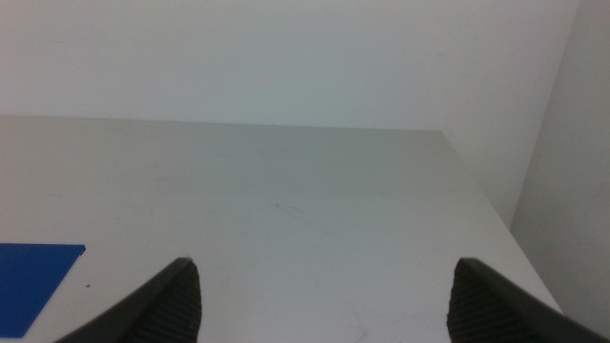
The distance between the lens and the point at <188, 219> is 416 mm.
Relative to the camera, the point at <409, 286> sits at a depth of 345 mm.
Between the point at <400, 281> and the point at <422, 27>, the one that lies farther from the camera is the point at <422, 27>.
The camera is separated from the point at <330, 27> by 576 mm.
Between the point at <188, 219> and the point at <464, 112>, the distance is 434 mm.
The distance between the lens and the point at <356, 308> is 321 mm.
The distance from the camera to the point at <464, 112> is 635 mm.
